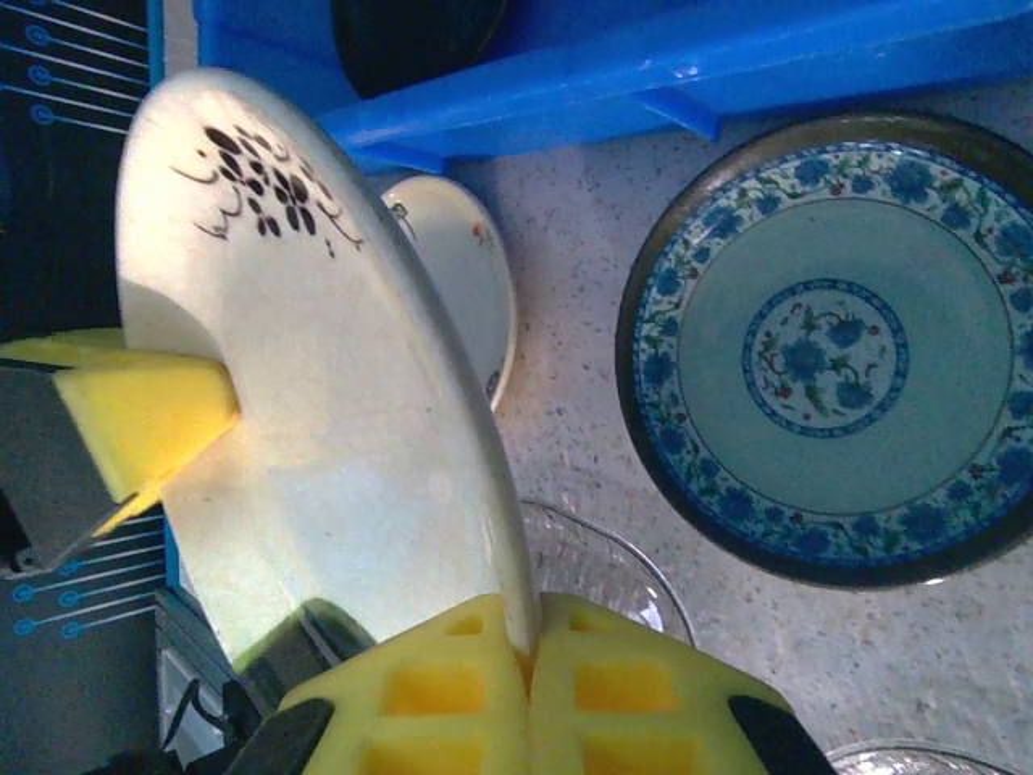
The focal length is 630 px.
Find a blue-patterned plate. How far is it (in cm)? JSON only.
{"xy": [827, 326], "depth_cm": 21.2}
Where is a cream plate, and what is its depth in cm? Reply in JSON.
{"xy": [357, 493], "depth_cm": 13.6}
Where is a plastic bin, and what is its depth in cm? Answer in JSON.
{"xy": [575, 71], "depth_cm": 16.1}
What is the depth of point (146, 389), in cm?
15.3
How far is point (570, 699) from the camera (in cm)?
6.2
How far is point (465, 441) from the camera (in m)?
0.072
